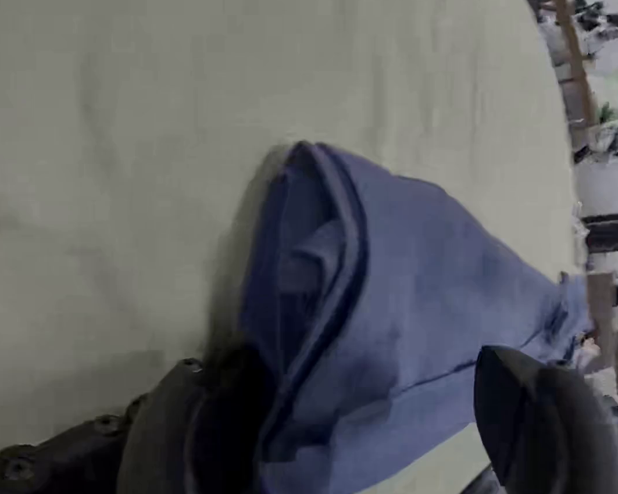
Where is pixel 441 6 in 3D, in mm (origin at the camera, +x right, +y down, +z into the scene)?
(101, -195, 204)

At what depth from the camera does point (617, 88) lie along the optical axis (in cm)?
307.0

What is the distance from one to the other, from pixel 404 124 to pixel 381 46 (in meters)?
0.045

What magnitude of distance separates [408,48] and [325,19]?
0.073 m

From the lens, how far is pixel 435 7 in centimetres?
19.6

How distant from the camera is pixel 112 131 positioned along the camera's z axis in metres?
0.076

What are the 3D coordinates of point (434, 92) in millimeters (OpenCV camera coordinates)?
(80, -101, 189)

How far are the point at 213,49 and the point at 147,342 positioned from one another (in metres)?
0.090

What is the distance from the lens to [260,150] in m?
0.108

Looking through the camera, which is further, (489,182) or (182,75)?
(489,182)

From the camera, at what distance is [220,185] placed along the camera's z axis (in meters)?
0.099

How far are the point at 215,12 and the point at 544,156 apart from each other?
0.612m

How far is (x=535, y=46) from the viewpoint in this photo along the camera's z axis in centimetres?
62.9

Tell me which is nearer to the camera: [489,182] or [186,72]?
[186,72]

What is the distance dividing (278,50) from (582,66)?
2.181 m

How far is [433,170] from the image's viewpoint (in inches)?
7.39

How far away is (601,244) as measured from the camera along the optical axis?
189.48 inches

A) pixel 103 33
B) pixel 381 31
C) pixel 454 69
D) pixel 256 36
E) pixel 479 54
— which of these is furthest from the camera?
pixel 479 54

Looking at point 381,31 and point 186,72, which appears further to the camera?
point 381,31

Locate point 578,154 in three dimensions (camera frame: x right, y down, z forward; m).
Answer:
(3.456, -1.125, 3.181)

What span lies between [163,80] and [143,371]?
0.269 ft

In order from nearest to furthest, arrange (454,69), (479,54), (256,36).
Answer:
(256,36)
(454,69)
(479,54)

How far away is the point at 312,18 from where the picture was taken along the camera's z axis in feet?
0.386
